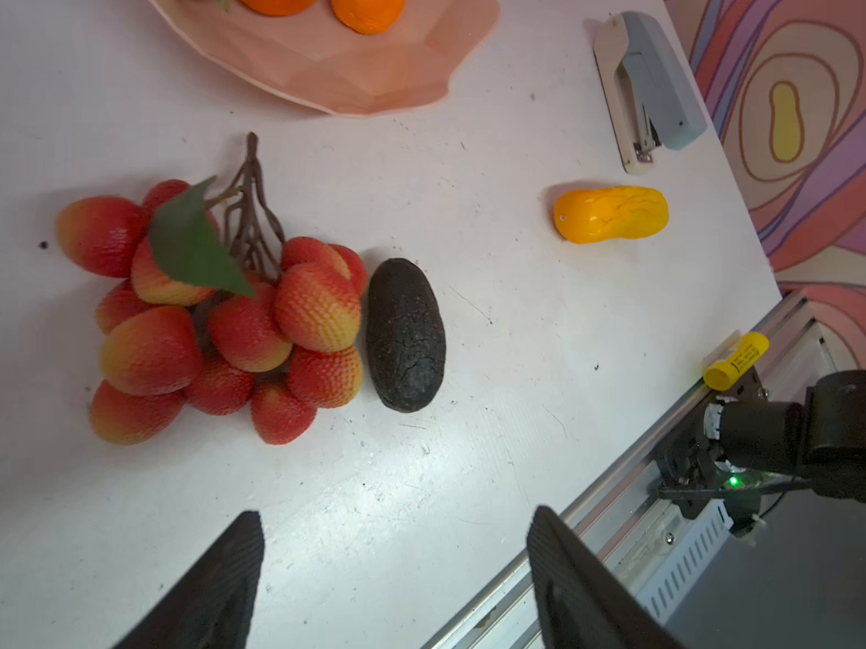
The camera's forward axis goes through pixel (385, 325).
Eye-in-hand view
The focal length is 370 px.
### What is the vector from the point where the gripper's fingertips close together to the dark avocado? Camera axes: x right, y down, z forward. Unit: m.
[0.009, -0.052, 0.127]

